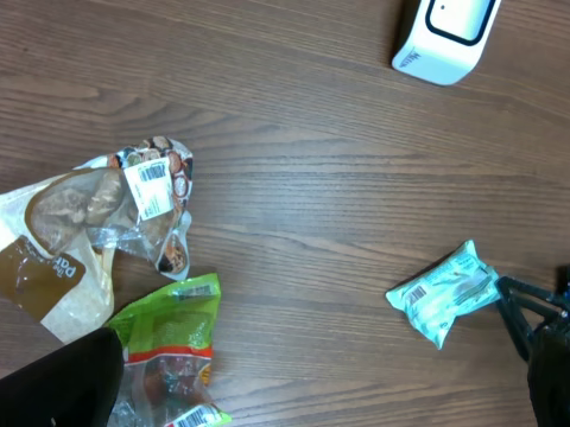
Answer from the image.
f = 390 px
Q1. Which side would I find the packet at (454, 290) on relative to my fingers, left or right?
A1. Right

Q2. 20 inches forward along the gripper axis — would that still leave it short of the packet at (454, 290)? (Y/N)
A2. N

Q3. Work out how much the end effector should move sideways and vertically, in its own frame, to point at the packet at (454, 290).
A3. Right by 6.4 inches / down by 8.4 inches

